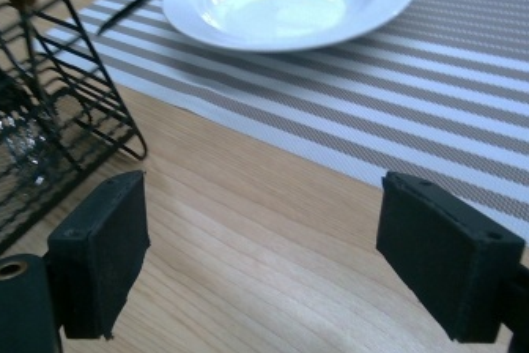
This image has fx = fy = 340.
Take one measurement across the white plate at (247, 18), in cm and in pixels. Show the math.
Actual span ≈ 16.9 cm
Edge pixels: (167, 18), (392, 18)
Span in the image = 392 − 167 = 225 px
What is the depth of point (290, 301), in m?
0.164
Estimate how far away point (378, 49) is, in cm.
27.0
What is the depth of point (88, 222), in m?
0.070
